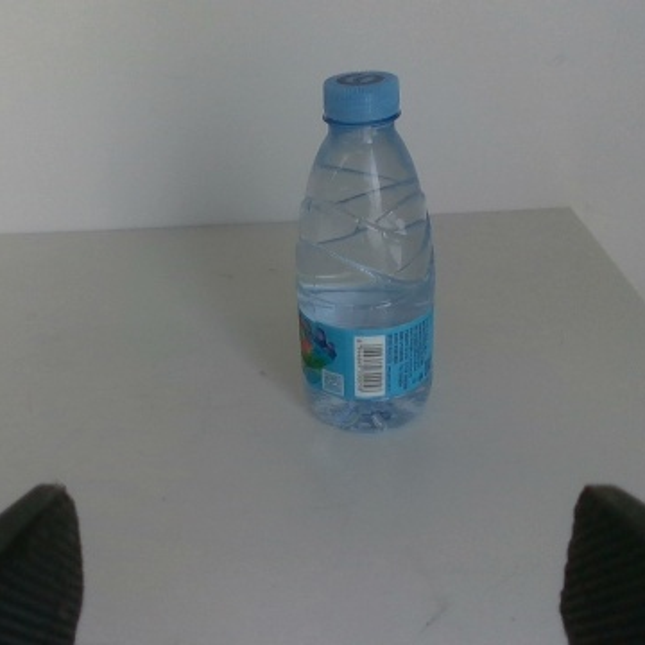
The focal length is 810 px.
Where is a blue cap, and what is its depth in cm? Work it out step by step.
Position in the image: (362, 101)
Opposite edges: (323, 98), (398, 98)
Span in the image = 398 - 323 = 75 px
Actual span ~ 3.0 cm
Distance = focal length * actual span / span in the image = 810 * 3.0 / 75 = 32.4 cm
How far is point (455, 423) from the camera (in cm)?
40.2
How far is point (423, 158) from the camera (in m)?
0.614
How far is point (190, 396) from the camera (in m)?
0.441
